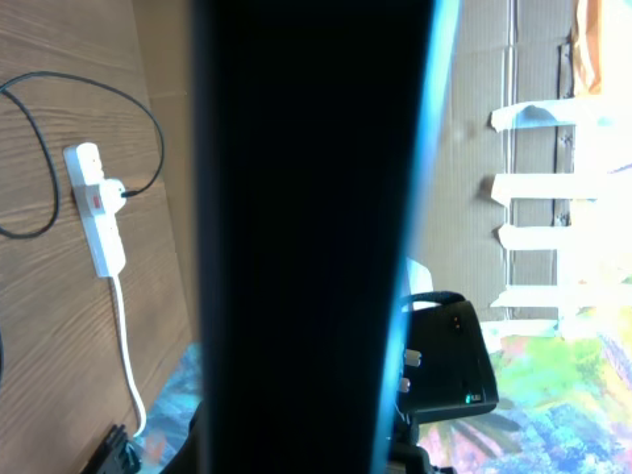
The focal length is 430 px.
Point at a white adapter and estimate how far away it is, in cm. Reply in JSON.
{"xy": [99, 199], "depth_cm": 61.8}
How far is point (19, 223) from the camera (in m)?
0.51
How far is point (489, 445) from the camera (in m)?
1.03
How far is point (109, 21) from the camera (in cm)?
78.8
